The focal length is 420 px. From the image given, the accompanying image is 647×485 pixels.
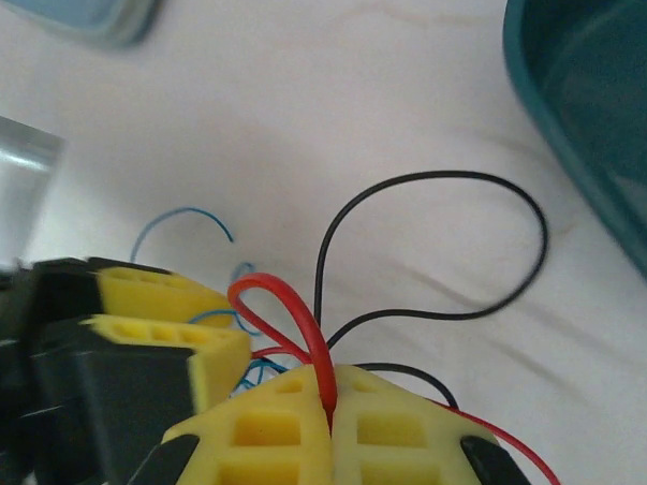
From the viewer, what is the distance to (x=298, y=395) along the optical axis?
77 millimetres

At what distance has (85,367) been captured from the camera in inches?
5.14

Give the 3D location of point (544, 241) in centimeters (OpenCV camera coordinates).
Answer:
(10.1, 0.0, 19.1)

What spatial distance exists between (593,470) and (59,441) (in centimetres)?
21.0

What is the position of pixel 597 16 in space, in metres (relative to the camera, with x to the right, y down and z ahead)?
(0.118, -0.097, 0.178)

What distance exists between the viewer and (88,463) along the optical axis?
146 millimetres

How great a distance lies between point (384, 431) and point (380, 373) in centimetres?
15.2

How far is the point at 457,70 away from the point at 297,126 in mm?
91

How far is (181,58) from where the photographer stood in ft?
0.923

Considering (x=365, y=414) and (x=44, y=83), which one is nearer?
(x=365, y=414)

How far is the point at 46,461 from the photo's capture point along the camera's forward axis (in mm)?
138

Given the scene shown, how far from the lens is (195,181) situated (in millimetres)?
273

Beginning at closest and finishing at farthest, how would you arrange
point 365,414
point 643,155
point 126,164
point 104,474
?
point 365,414
point 104,474
point 643,155
point 126,164

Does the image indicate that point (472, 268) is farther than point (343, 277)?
No

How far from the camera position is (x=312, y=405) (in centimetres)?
7.3

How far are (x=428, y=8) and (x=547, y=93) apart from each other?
7.7 cm

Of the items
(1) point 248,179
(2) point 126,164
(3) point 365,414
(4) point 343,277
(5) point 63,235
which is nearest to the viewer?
(3) point 365,414

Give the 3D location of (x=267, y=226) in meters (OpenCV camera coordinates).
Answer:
(-0.033, -0.009, 0.250)

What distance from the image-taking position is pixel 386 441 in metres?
0.074

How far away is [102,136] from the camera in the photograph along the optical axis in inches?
12.19

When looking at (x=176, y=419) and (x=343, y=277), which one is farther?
(x=343, y=277)

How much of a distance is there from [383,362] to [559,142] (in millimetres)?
135

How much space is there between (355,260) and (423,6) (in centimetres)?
13.7
